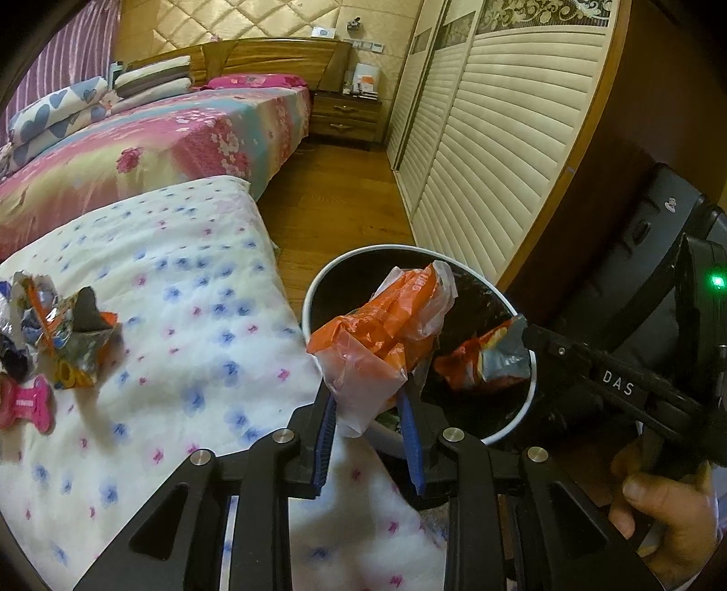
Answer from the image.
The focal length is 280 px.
Question: How far away from the viewer does the spot at column 468, row 257 sit, in inches? Return JSON.
Answer: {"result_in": 31.2}

Question: How far away from the viewer does the spot at column 510, row 105 sit, in inches? Return JSON.
Answer: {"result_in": 20.2}

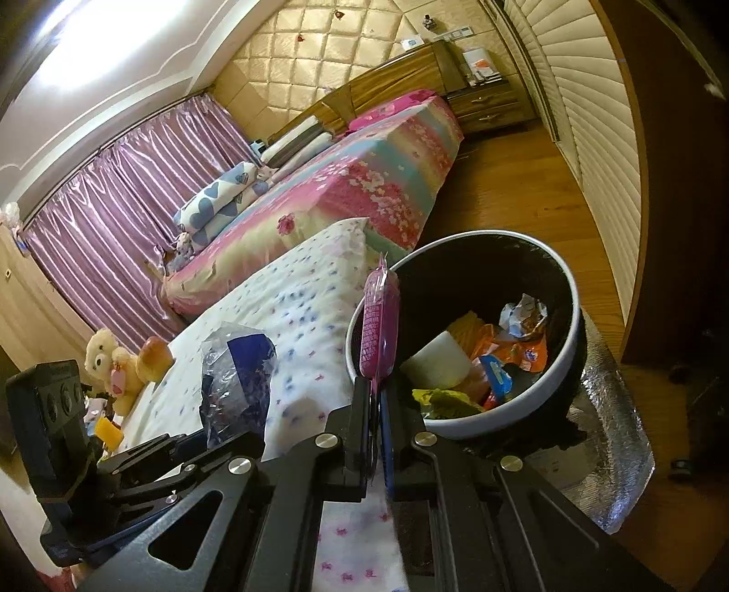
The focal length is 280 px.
Question: How far away from the viewer does the spot at column 491, row 145 sit, in inches? Return JSON.
Answer: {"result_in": 58.4}

Question: How far away from the viewer does the spot at column 342, row 176 sit, in inches? Return JSON.
Answer: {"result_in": 28.2}

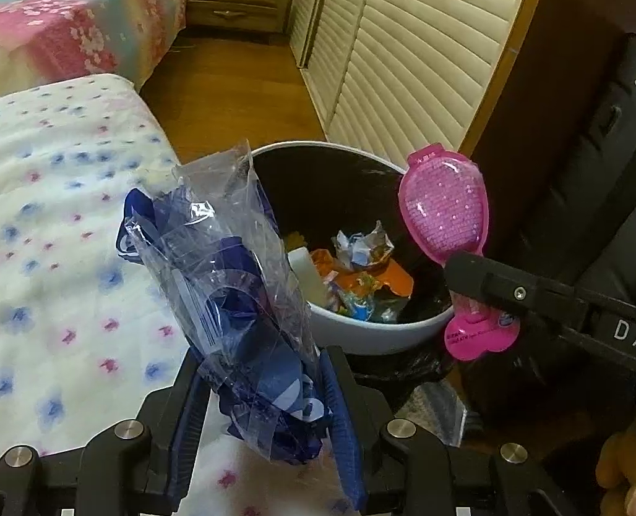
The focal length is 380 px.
Question: How far away from the viewer does the spot at column 4, row 414 sit, in inches? Return JSON.
Answer: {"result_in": 4.2}

Question: How far away from the viewer does the spot at column 362, row 444 sit, in inches? Return JSON.
Answer: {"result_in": 3.0}

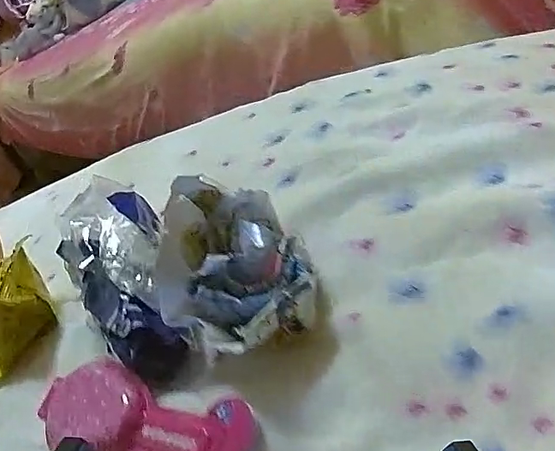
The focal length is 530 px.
Question: How far away from the viewer does the spot at column 201, row 158 sit, in inches? Return JSON.
Answer: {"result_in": 12.1}

Question: How far away from the viewer does the spot at column 325, row 201 sit, in inches? Return JSON.
Answer: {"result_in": 8.7}

